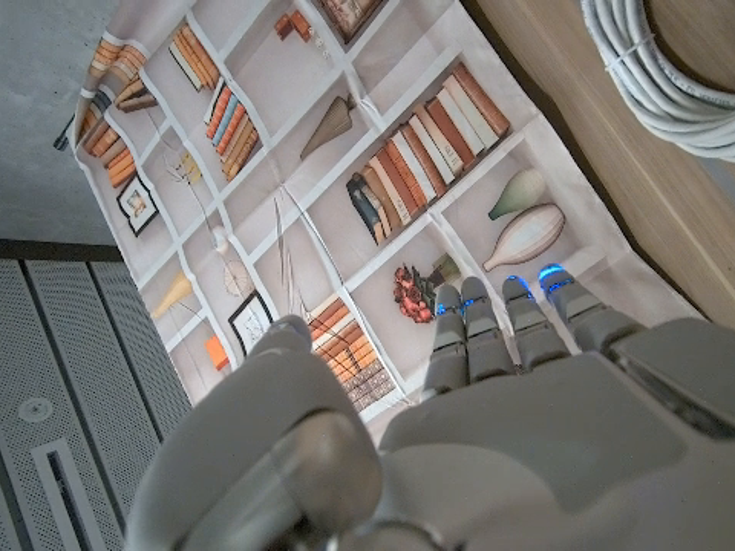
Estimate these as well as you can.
Determine whether the spot at pixel (161, 136) is positioned farther from the camera than the spot at pixel (467, 144). True or false? Answer: True.
Identify the one closer to the camera: the spot at pixel (378, 210) or the spot at pixel (130, 447). Answer in a sentence. Answer: Looking at the spot at pixel (378, 210) and the spot at pixel (130, 447), the camera sits closer to the spot at pixel (378, 210).
Give the 3D distance separating the spot at pixel (378, 210) and the spot at pixel (130, 447). Answer in a sentence. Answer: The spot at pixel (378, 210) and the spot at pixel (130, 447) are 119.1 cm apart.
Which is closer to the camera if you compare the spot at pixel (62, 68) and the spot at pixel (326, 164)? Answer in a sentence. Answer: Looking at the spot at pixel (62, 68) and the spot at pixel (326, 164), what sits nearer the lens is the spot at pixel (326, 164).
